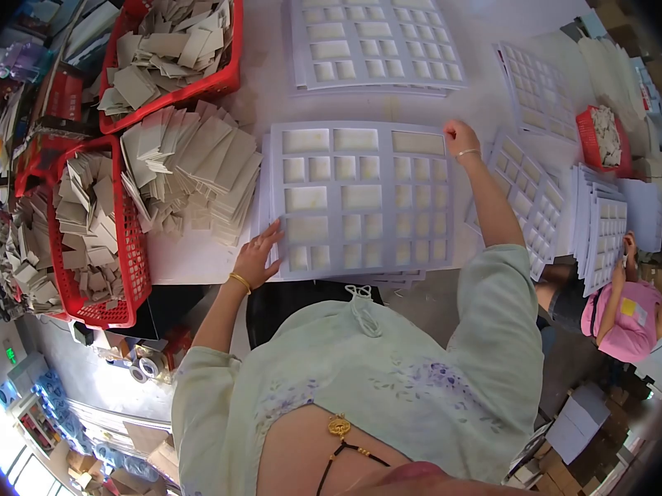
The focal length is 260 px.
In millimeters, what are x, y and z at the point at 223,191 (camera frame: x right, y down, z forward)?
(-236, -124, 516)

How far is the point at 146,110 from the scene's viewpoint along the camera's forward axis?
14.32 inches

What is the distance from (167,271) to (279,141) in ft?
1.523

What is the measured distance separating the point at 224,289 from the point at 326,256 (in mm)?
231

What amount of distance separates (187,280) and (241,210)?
265mm

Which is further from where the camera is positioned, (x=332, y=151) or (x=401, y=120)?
(x=401, y=120)

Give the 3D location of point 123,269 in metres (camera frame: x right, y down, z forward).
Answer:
(-0.465, 0.047, 0.431)

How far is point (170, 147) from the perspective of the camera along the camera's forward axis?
38.6 cm

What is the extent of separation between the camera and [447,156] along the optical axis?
1.813 ft

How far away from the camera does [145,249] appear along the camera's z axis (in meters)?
0.575

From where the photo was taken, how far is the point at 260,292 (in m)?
0.791

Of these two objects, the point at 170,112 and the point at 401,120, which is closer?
the point at 170,112

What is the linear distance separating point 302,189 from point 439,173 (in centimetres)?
32.9

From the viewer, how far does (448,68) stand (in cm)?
48.9

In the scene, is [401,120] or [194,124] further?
[401,120]

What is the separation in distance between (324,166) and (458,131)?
1.010ft

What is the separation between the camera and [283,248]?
0.561 metres

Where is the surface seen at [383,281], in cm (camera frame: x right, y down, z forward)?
(13.3, 8.6, 64.1)

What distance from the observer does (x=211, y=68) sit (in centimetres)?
42.1

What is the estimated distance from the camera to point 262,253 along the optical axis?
1.684 ft

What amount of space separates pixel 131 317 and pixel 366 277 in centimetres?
59.7
